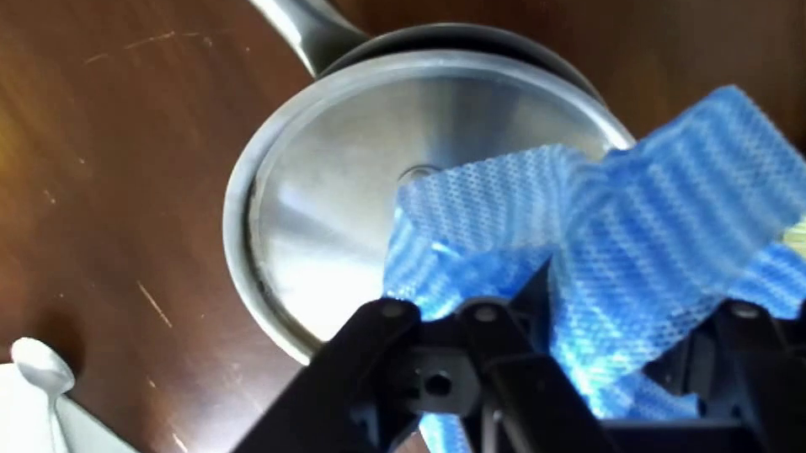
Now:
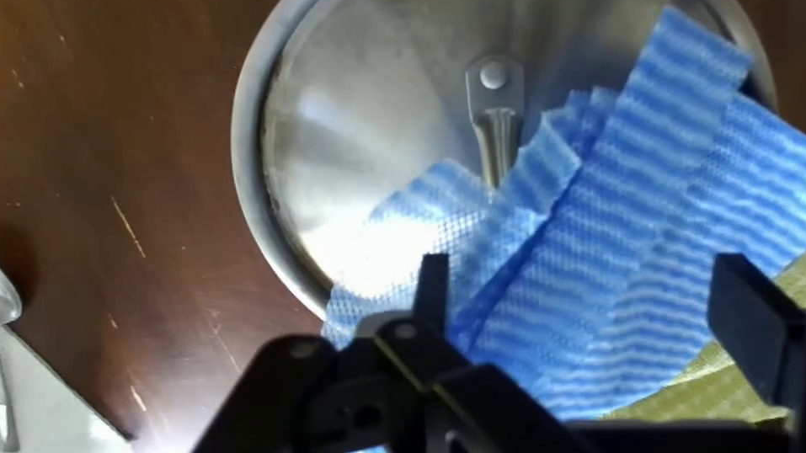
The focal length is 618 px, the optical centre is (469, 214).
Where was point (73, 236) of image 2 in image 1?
[110, 316]
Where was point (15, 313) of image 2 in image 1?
[69, 384]
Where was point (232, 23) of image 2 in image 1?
[218, 132]
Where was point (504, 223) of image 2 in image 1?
hidden
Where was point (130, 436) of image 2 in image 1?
out of view
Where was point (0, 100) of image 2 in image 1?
[37, 214]
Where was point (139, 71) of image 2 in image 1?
[147, 178]
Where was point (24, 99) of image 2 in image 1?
[56, 212]
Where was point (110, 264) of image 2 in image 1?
[143, 336]
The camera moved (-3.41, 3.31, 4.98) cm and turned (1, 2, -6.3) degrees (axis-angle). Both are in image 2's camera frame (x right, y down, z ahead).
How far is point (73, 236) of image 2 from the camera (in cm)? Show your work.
In image 1: (110, 316)
Lens distortion: small
Corrected for the turn = (110, 316) rotated by (-1, -2, 6.3) degrees = (70, 287)
Parallax in y = 287 - 236 = 51 px
Pixels from centre = 287 - 214 = 73 px
Depth = (focal length · move down - pixels from centre · move ahead) / parallax = (618 · 3.31 - 73 · 4.98) / 51 = (2045.58 - 363.54) / 51 = 1682.04 / 51 = 33.0 cm
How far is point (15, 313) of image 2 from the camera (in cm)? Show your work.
In image 1: (69, 384)
Lens distortion: small
Corrected for the turn = (69, 384) rotated by (-1, -2, 6.3) degrees = (18, 352)
Parallax in y = 352 - 313 = 39 px
Pixels from centre = 352 - 214 = 138 px
Depth = (focal length · move down - pixels from centre · move ahead) / parallax = (618 · 3.31 - 138 · 4.98) / 39 = (2045.58 - 687.24) / 39 = 1358.34 / 39 = 34.8 cm
